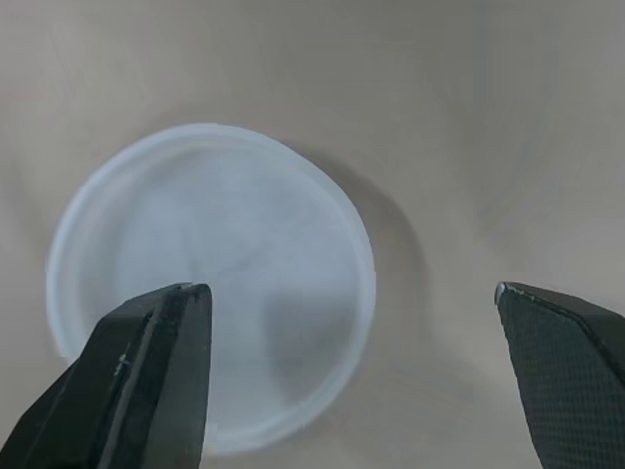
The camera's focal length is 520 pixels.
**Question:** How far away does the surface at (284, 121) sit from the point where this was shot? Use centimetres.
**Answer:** That's 11.3cm.

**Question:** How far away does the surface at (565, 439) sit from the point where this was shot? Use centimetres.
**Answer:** That's 7.8cm.

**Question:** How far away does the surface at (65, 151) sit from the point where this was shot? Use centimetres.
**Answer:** That's 11.5cm.

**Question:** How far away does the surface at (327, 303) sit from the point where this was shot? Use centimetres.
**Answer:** That's 11.2cm.

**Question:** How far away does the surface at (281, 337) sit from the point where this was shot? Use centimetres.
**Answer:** That's 11.3cm.

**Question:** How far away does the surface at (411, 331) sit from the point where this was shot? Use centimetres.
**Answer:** That's 10.8cm.

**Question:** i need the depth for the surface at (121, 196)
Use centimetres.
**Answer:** Roughly 11.3cm from the viewpoint.

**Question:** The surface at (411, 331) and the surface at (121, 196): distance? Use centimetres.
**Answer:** Around 6.7cm, point to point.

